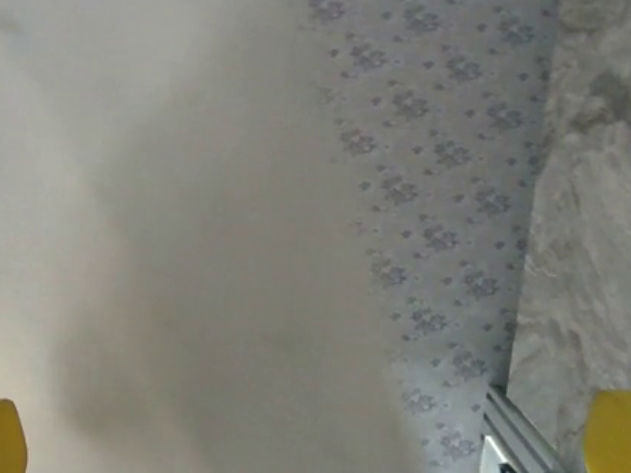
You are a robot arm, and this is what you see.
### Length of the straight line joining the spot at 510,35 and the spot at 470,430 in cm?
54.7

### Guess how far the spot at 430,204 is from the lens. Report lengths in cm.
80.6

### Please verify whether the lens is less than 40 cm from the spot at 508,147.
No

